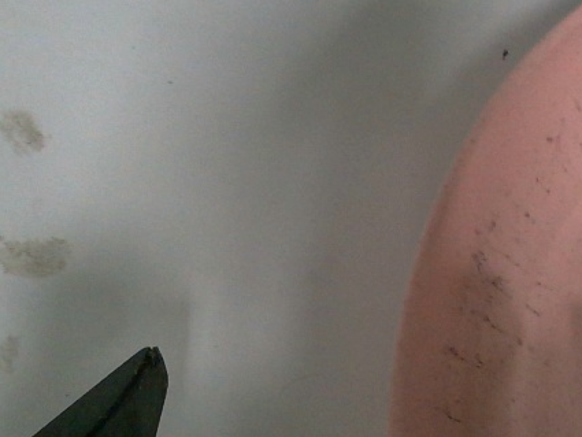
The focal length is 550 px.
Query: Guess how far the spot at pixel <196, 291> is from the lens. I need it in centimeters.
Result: 12.2 centimetres
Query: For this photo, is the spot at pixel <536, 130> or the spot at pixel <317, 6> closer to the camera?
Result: The spot at pixel <536, 130>
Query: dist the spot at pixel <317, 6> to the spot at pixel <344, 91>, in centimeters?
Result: 2.5 centimetres
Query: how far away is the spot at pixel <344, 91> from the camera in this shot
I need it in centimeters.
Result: 13.3 centimetres
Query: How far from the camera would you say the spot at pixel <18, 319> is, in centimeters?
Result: 12.2 centimetres
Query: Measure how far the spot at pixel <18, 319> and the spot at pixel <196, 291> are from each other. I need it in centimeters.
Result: 3.9 centimetres
